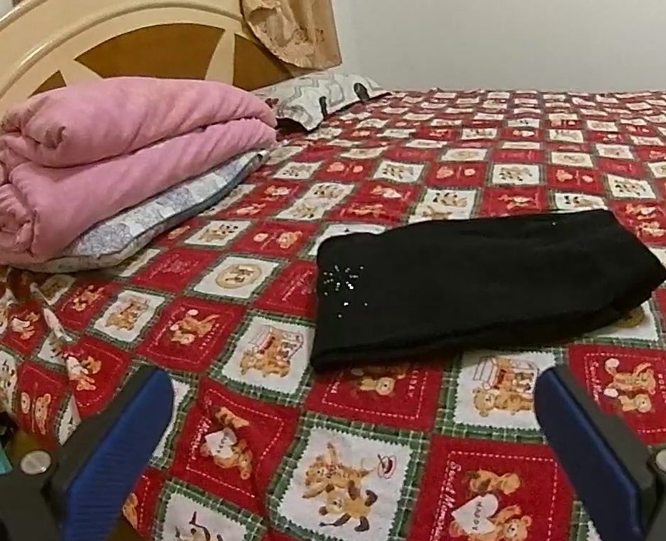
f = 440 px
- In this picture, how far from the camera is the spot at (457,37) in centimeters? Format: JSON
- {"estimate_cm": 194.8}
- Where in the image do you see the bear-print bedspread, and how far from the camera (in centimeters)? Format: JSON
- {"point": [435, 477], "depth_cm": 24.2}
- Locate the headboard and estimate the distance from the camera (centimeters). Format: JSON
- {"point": [28, 28], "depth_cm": 62.3}
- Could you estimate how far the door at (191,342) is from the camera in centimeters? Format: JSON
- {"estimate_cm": null}
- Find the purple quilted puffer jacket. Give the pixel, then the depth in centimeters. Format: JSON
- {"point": null, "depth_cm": null}
